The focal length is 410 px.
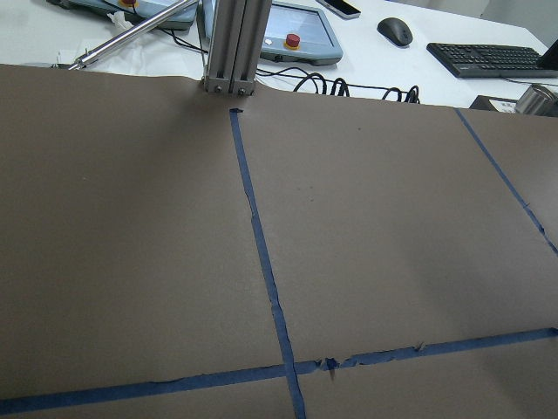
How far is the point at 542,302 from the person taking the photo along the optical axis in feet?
1.512

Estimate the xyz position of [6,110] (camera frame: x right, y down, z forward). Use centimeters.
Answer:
(-29.8, -11.1, 44.1)

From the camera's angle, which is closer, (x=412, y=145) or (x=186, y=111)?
(x=186, y=111)

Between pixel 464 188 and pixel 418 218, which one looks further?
pixel 464 188

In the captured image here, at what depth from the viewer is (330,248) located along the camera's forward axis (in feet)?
1.420

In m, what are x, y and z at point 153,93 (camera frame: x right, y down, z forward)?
(-0.162, -0.151, 0.520)

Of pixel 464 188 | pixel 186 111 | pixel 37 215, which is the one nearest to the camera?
pixel 37 215

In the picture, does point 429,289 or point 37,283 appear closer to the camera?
point 37,283

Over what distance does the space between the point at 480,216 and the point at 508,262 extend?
0.071m

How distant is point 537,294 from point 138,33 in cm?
73.7

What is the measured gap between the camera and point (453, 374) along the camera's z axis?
37.4cm

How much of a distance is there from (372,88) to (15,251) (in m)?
0.744

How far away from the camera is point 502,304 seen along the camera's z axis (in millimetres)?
443

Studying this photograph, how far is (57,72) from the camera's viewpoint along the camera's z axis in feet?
1.644

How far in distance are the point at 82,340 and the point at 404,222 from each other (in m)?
0.360

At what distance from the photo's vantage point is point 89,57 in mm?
655

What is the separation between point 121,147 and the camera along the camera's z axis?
1.475 ft

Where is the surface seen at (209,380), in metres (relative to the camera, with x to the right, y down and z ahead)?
(-0.054, 0.131, 0.316)

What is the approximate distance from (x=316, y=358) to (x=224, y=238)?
0.144 m

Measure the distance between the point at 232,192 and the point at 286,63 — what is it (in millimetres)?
492

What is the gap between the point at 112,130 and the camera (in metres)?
0.462

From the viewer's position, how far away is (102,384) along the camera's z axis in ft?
0.971

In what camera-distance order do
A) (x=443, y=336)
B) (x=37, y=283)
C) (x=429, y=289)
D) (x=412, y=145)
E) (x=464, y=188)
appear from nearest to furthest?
1. (x=37, y=283)
2. (x=443, y=336)
3. (x=429, y=289)
4. (x=464, y=188)
5. (x=412, y=145)
